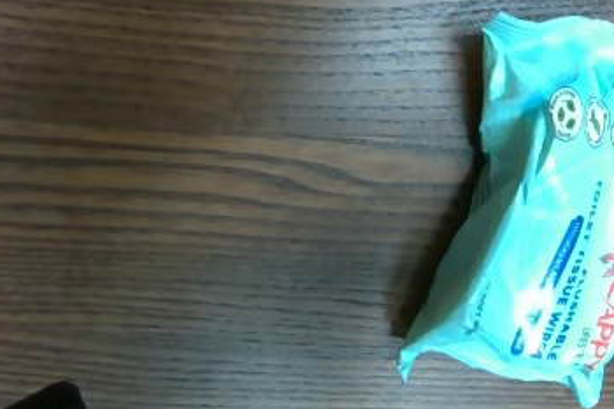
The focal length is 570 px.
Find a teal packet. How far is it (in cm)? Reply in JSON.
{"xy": [597, 132], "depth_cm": 15.9}
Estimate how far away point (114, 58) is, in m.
0.173
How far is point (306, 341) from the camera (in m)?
0.208
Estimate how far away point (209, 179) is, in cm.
18.7
